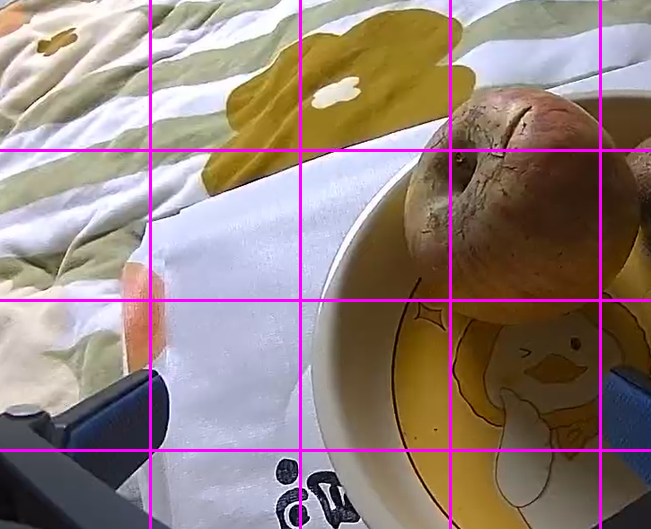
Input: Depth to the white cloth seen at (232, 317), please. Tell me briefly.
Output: Somewhere near 25.1 centimeters.
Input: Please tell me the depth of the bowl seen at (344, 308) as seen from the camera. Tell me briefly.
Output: Roughly 20.1 centimeters.
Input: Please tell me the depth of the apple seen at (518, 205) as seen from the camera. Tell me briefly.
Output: Approximately 16.3 centimeters.
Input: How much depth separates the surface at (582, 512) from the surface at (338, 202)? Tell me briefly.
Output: Something like 10.6 centimeters.
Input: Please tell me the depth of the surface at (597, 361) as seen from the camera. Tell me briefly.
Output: About 19.6 centimeters.
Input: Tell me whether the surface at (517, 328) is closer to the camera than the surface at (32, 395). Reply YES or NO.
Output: YES
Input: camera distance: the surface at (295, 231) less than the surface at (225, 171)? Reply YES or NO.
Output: YES
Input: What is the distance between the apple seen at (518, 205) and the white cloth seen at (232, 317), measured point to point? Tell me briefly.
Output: Close to 12.6 centimeters.
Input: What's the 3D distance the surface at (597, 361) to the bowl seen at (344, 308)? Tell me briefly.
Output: Somewhere around 8.1 centimeters.
